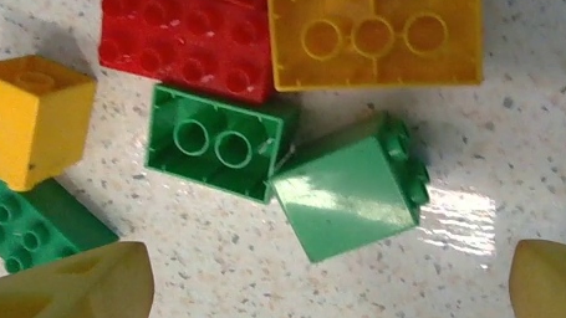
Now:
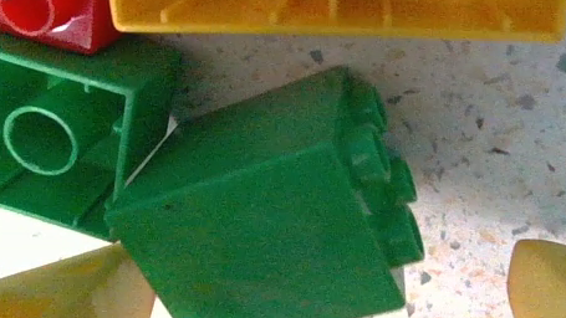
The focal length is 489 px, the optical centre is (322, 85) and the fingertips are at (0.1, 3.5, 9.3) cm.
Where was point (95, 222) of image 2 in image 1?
[257, 192]
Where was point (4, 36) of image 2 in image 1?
[223, 96]
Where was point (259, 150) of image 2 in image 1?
[341, 147]
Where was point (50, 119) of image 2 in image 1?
[239, 137]
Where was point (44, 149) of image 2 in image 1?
[234, 154]
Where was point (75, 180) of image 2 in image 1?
[248, 171]
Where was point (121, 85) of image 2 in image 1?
[276, 116]
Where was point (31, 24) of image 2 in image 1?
[238, 89]
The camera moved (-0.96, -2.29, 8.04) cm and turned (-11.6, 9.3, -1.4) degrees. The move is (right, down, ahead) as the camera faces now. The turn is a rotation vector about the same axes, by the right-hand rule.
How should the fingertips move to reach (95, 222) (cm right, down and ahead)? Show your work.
Same point in image 1: (257, 192)
Lens distortion: small
Without the rotation = (257, 192) rotated by (11.6, -9.3, 1.4) degrees = (175, 90)
Parallax in y = 90 − 222 = -132 px
Pixels from centre = 90 − 85 = 5 px
Depth = (focal length × move down − pixels from centre × move ahead) / parallax = (489 × (-2.29) − 5 × 8.04) / (-132) = (-1119.81 − 40.2) / (-132) = -1160.01 / (-132) = 8.8 cm
Right of the camera = (x − centre x) × depth / focal length = (95 − 322) × 8.8 / 489 = -4.1 cm
Down from the camera = (y − centre y) × depth / focal length = (222 − 85) × 8.8 / 489 = 2.5 cm
From the fingertips = (right, down, depth) − fingertips = (-4.1, 2.5, 8.8) − (0.1, 3.5, 9.3) = (-4.2, -1.0, -0.5) cm
Is that point where the fingertips would close? maybe
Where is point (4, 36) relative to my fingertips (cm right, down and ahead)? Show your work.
Same point in image 1: (223, 96)
Lens distortion: small
Without the rotation = (223, 96) rotated by (11.6, -9.3, 1.4) degrees = (135, -10)
Parallax in x = 135 − 4 = 131 px
Pixels from centre = 135 − 322 = -187 px
Depth = (focal length × move right − pixels from centre × move ahead) / parallax = (489 × (-0.96) − (-187) × 8.04) / 131 = (-469.44 − (-1503.48)) / 131 = 1034.04 / 131 = 7.9 cm
Right of the camera = (x − centre x) × depth / focal length = (4 − 322) × 7.9 / 489 = -5.1 cm
Down from the camera = (y − centre y) × depth / focal length = (36 − 85) × 7.9 / 489 = -0.8 cm
From the fingertips = (right, down, depth) − fingertips = (-5.1, -0.8, 7.9) − (0.1, 3.5, 9.3) = (-5.2, -4.3, -1.4) cm
Is that point where the fingertips would close? no
